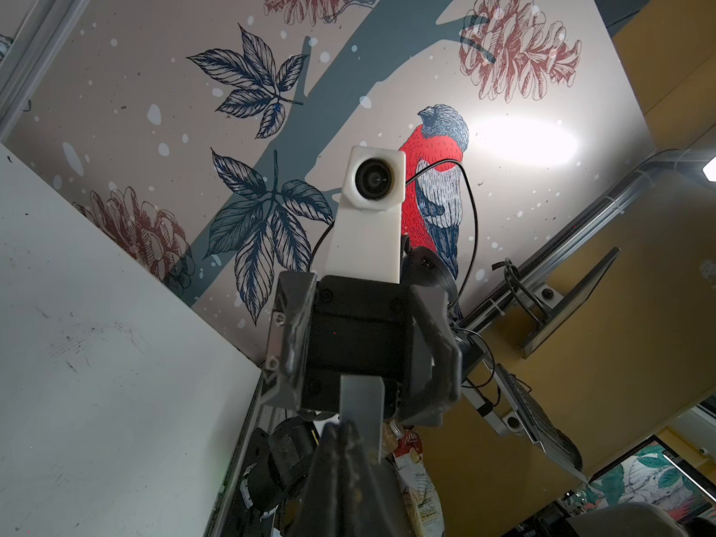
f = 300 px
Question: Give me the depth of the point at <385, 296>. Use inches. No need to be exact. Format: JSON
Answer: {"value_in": 7}

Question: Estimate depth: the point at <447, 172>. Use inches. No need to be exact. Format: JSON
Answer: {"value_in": 25}

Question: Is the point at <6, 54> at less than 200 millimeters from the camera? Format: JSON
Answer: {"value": false}

